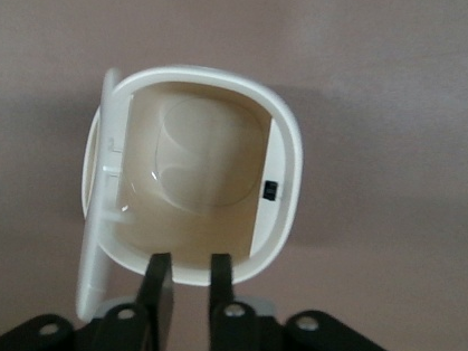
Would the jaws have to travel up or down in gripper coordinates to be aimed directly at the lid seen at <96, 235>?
down
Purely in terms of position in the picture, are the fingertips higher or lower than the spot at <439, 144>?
lower
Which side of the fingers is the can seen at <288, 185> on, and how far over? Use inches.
right 1.9
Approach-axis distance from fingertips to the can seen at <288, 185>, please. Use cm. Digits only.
10.6
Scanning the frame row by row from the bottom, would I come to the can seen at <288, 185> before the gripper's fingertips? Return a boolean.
false
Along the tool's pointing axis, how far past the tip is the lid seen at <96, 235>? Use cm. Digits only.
10.9
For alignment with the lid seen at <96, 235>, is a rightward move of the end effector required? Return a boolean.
false
